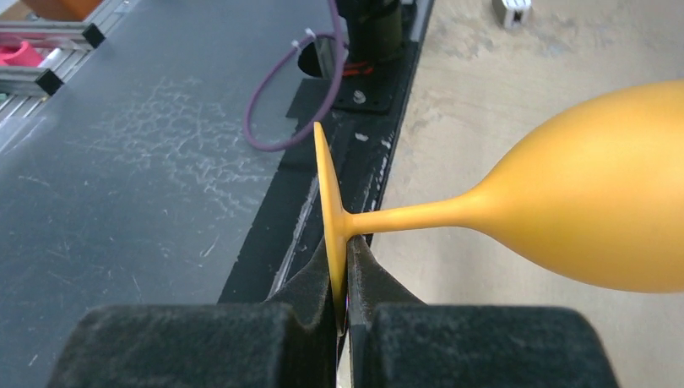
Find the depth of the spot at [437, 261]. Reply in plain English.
The picture puts the spot at [437, 261] at a depth of 305 mm.
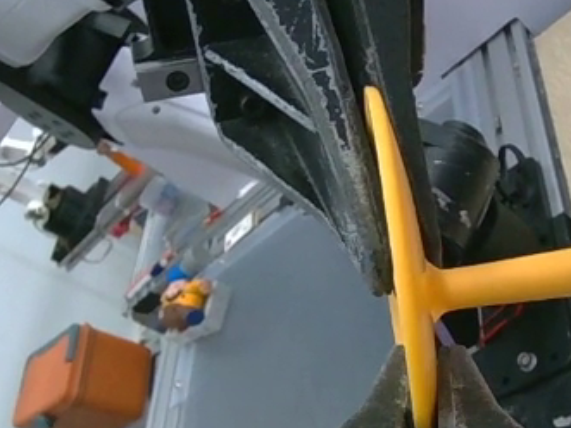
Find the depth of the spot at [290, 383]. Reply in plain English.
The picture puts the spot at [290, 383] at a depth of 713 mm.
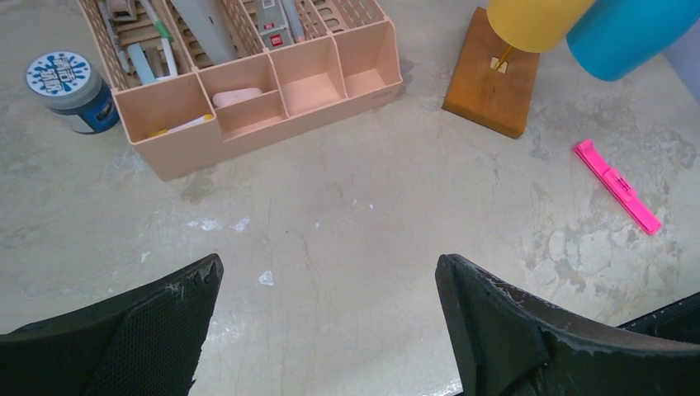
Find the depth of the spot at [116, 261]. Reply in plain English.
The picture puts the spot at [116, 261] at a depth of 378 mm.
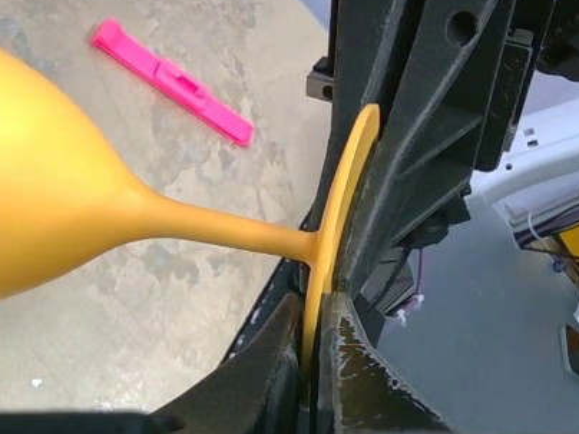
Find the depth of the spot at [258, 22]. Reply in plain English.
The picture puts the spot at [258, 22] at a depth of 671 mm.
